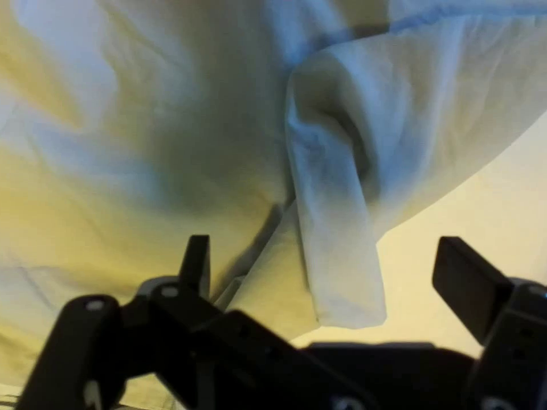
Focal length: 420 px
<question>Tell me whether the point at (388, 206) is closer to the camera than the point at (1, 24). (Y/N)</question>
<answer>N</answer>
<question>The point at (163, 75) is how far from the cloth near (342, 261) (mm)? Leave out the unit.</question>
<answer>139</answer>
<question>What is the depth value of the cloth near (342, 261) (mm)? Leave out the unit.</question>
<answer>234</answer>
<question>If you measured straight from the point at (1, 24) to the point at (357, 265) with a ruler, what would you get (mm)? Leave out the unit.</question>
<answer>218</answer>
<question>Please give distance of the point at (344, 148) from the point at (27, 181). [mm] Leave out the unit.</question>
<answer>165</answer>
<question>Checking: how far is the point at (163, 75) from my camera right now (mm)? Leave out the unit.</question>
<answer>213</answer>
